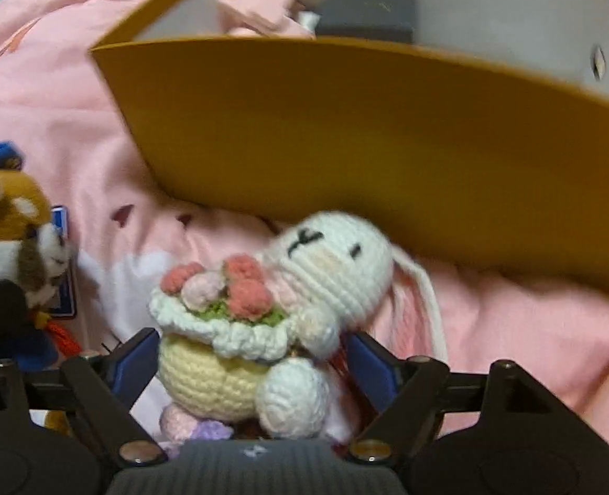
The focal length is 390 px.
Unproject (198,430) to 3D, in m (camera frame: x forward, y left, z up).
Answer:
(0.112, 0.032, -0.059)

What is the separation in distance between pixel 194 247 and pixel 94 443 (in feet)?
0.49

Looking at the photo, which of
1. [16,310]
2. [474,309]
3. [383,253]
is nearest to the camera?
[16,310]

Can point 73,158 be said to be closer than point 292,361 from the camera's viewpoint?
No

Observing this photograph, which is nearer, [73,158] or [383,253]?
[383,253]

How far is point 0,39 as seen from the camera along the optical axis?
0.953 feet

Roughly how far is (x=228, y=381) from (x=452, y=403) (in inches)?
2.56

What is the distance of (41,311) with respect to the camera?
130mm

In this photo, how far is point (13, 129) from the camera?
16.8 cm

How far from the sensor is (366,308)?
13.3 centimetres

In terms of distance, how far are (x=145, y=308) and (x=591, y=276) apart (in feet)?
0.74

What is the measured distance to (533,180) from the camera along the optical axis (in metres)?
0.13

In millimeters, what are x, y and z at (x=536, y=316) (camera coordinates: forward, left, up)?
(160, -110, -32)

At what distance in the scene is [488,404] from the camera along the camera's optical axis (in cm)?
7.2

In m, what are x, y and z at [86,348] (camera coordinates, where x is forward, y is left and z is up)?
(0.177, 0.112, -0.053)

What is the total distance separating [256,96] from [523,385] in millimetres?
134

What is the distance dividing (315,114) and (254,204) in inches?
2.94

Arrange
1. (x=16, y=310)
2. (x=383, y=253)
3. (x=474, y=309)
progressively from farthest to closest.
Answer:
(x=474, y=309)
(x=383, y=253)
(x=16, y=310)

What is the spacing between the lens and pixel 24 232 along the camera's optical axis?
115 mm

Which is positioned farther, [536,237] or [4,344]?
[536,237]

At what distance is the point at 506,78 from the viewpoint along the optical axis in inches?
4.11

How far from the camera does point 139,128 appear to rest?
0.601 feet

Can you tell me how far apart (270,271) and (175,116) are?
0.303 feet
